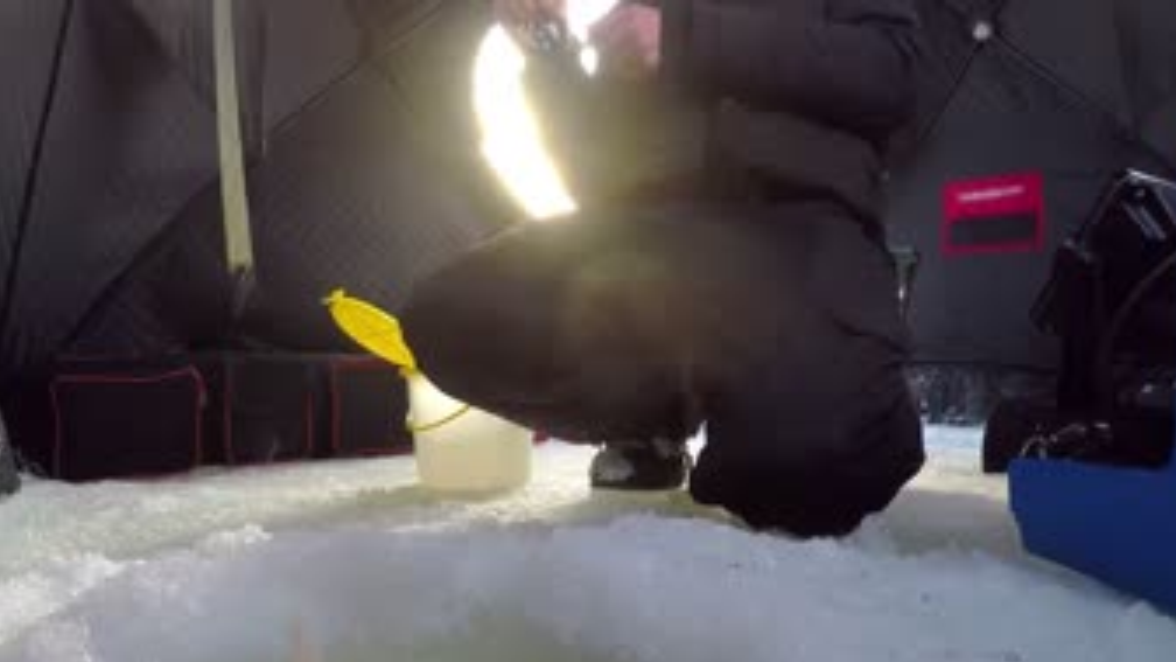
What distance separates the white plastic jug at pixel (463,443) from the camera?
4.5 ft
